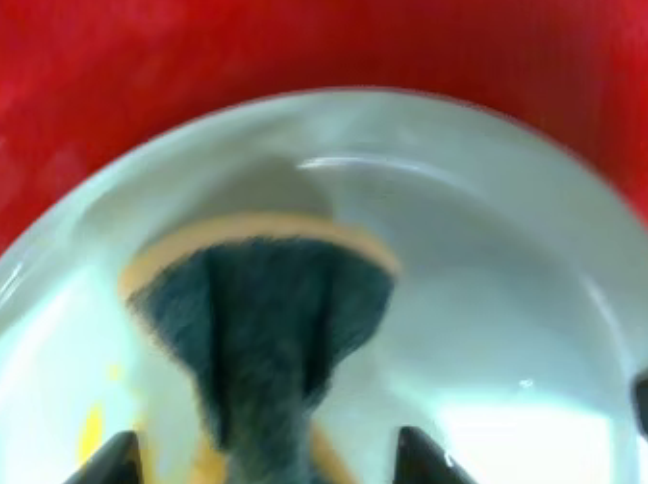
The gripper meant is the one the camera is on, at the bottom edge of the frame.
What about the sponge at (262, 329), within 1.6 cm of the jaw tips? nope
